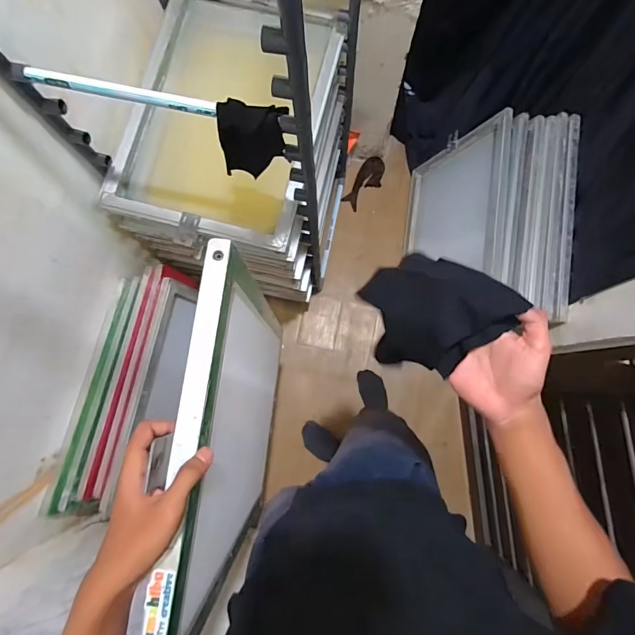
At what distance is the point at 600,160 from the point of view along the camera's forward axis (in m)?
1.008

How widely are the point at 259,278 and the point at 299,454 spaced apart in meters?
0.718

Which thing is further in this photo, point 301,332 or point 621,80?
point 301,332

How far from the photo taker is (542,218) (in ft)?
3.594

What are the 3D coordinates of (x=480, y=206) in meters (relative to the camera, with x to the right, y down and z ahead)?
(0.532, -0.362, 1.190)

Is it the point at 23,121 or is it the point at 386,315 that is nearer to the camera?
the point at 386,315

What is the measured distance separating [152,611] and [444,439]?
4.097ft

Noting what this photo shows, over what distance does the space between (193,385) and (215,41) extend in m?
1.032

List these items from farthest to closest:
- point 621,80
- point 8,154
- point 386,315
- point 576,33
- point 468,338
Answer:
point 576,33 > point 621,80 > point 8,154 > point 386,315 > point 468,338

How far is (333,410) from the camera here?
143.3 centimetres

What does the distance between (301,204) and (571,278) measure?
0.808m

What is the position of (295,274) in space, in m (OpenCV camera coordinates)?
(-0.067, -0.130, 1.098)

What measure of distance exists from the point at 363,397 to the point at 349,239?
68.2 centimetres

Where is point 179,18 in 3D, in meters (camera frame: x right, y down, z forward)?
(-0.363, -0.786, 0.955)

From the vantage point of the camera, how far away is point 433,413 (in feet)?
4.625

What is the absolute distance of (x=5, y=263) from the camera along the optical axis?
707mm

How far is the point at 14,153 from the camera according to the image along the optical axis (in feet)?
2.248

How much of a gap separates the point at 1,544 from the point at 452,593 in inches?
41.54

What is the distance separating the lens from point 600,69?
3.331 ft

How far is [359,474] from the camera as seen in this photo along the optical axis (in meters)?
0.577

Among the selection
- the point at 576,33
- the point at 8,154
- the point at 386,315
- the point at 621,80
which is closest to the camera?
the point at 386,315

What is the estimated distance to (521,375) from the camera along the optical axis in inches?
14.68

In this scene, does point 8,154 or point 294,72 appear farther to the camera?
point 8,154
